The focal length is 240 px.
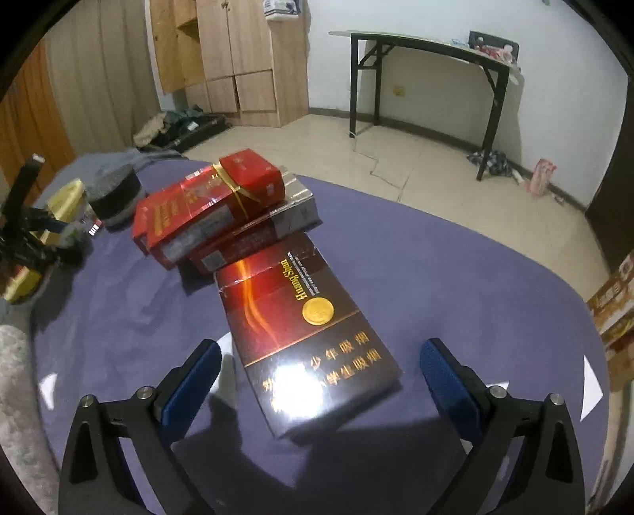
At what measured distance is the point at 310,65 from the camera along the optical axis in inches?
63.02

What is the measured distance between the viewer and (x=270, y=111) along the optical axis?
168.0cm

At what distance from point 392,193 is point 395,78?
1107 mm

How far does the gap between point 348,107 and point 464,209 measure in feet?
4.471

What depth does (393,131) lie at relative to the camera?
1671mm

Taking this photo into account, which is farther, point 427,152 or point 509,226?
point 427,152

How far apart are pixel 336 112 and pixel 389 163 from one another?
0.930m

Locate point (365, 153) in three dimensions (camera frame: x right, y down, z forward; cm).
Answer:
(32.9, -73.3, 144.7)

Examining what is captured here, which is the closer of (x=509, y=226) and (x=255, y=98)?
(x=509, y=226)

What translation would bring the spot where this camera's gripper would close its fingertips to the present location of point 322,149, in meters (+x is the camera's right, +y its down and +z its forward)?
(0.053, -0.813, 1.369)

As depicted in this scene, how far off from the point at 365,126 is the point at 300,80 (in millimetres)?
712

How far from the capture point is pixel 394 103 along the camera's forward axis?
1560 millimetres

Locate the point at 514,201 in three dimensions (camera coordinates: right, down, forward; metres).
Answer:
(1.320, -0.425, 1.159)

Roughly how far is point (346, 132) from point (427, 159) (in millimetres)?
652

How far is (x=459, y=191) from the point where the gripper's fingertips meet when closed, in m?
1.446

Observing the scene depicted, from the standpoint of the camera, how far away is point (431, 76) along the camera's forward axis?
4.035ft

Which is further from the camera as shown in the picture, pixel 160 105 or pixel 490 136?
pixel 160 105

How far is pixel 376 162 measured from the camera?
1.376m

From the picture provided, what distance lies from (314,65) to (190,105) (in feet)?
4.126

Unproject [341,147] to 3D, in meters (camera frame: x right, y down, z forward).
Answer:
(0.180, -0.790, 1.499)

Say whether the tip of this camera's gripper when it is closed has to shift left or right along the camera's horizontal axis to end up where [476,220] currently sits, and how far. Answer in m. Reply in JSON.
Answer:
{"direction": "right", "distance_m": 0.851}

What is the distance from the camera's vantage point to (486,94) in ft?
3.566

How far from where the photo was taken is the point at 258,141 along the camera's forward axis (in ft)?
5.387

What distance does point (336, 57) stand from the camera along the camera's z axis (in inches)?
57.08
